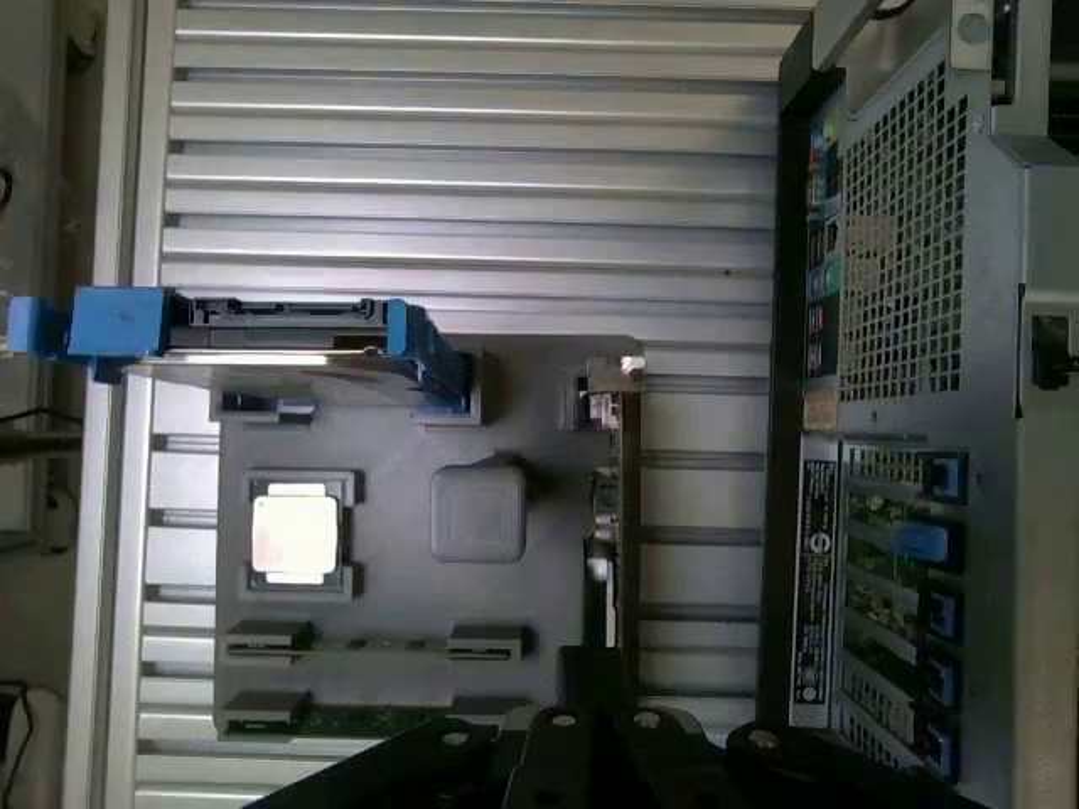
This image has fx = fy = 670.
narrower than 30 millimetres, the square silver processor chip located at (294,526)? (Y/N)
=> N
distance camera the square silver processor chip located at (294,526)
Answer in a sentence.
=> The range from the camera to the square silver processor chip located at (294,526) is 32.4 centimetres.
